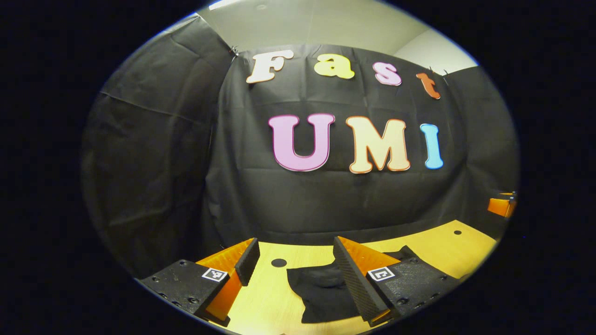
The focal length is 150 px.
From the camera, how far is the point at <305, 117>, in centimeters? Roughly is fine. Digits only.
65
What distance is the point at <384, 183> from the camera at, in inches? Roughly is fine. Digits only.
24
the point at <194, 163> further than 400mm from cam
Yes
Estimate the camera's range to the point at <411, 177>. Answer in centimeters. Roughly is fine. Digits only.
60
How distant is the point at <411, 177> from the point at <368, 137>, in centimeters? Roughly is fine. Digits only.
33
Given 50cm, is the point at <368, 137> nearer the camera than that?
No
